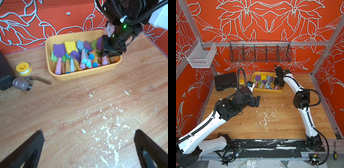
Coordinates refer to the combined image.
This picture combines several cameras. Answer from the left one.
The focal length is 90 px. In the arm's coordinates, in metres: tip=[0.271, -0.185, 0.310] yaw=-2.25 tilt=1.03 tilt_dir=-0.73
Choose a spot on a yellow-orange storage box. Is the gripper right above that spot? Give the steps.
Yellow-orange storage box: pixel (83, 73)
Going straight down, the gripper lands at: (81, 141)
Gap right in the image ≈ -0.001 m
Gap up in the image ≈ 0.248 m
Image right, in the arm's axes = (cos(yaw), sin(yaw)) = (cos(-2.25), sin(-2.25)) = (-0.628, -0.778)
Image up, in the arm's axes = (-sin(yaw), cos(yaw)) = (0.778, -0.628)
Move = gap right · image right + gap up · image up = -0.001 · (-0.628, -0.778) + 0.248 · (0.778, -0.628) = (0.194, -0.155) m
Goal = tip + move = (0.271, -0.185) + (0.194, -0.155) = (0.465, -0.340) m
Length of the move = √(0.194² + (-0.155)²) = 0.248 m
Lined up (within 0.02 m)? 0.248 ≥ 0.02, so no
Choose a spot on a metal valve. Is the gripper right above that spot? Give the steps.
Metal valve: pixel (22, 84)
Going straight down, the gripper lands at: (81, 141)
Gap right in the image ≈ -0.250 m
Gap up in the image ≈ 0.186 m
Image right, in the arm's axes = (cos(yaw), sin(yaw)) = (cos(-2.25), sin(-2.25)) = (-0.628, -0.778)
Image up, in the arm's axes = (-sin(yaw), cos(yaw)) = (0.778, -0.628)
Move = gap right · image right + gap up · image up = -0.250 · (-0.628, -0.778) + 0.186 · (0.778, -0.628) = (0.302, 0.078) m
Goal = tip + move = (0.271, -0.185) + (0.302, 0.078) = (0.573, -0.107) m
Length of the move = √(0.302² + 0.078²) = 0.312 m
Lined up (within 0.02 m)? 0.312 ≥ 0.02, so no
